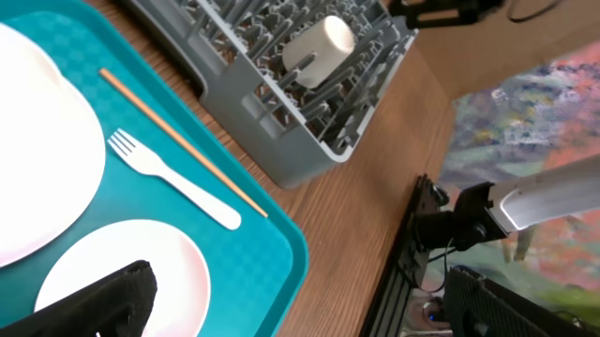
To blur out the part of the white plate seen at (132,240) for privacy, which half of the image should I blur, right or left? left
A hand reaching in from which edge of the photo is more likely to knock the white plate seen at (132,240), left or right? left
